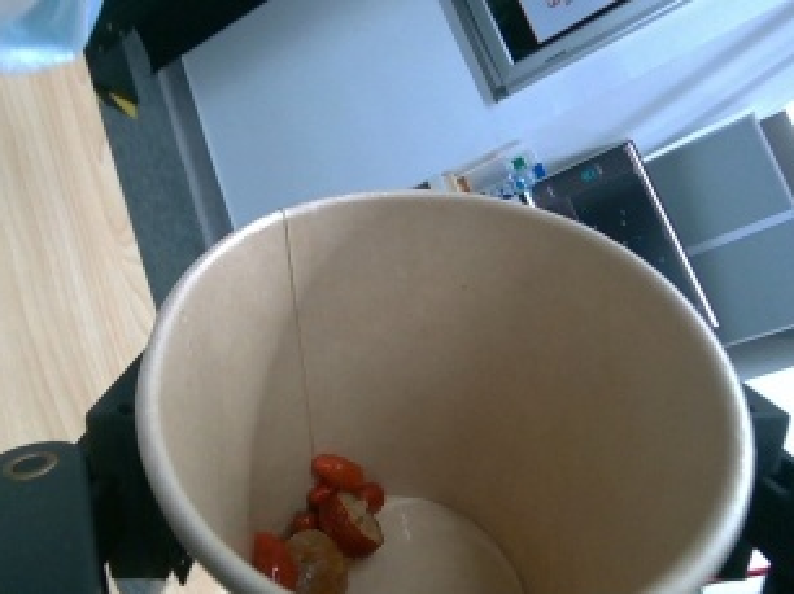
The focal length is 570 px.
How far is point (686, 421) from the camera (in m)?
0.075
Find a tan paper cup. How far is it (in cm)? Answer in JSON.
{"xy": [483, 390], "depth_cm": 12.2}
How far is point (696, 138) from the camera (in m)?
1.919
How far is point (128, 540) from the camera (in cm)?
7.6
